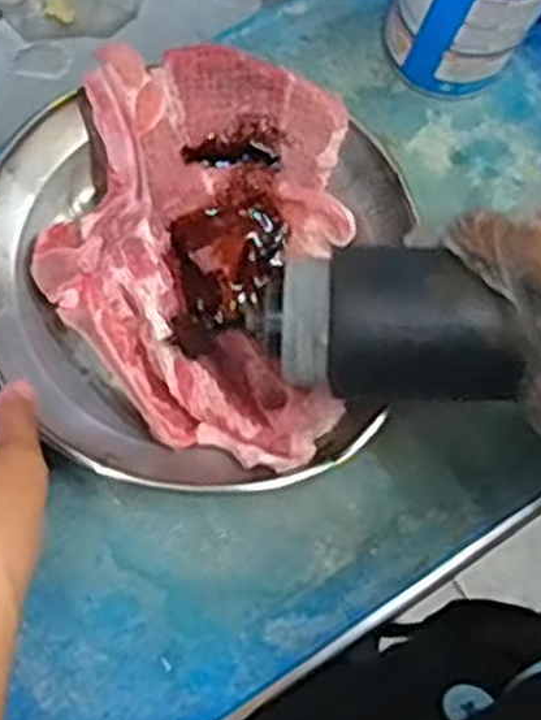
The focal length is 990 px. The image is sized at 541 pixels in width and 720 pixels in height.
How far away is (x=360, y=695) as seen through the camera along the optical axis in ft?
1.371

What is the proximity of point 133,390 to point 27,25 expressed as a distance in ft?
0.775

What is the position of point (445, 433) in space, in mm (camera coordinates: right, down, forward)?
(85, 35, 499)

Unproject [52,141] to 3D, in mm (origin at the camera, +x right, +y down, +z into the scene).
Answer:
(-113, -113, 495)

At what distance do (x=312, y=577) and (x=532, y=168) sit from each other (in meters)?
0.247

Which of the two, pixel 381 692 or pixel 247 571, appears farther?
pixel 247 571

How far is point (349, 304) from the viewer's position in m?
0.404

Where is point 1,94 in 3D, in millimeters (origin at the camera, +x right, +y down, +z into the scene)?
(-153, -151, 540)

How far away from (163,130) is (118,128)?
0.102 ft

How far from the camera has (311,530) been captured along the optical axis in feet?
1.590

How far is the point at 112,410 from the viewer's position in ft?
1.564

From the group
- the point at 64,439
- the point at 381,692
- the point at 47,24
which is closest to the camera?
the point at 381,692

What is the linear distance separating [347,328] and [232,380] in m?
0.090

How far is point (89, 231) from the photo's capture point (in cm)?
47.7

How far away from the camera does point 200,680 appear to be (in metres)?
0.462

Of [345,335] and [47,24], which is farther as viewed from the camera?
[47,24]

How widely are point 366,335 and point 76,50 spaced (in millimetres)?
267

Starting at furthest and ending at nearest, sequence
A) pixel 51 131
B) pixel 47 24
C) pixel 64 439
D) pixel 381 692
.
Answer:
pixel 47 24 → pixel 51 131 → pixel 64 439 → pixel 381 692

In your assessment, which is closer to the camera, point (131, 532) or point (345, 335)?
point (345, 335)

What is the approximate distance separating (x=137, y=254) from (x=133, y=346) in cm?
4.5

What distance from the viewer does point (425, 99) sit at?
545 millimetres

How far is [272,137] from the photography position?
1.674 feet

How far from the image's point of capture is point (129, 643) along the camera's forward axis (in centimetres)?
46.2
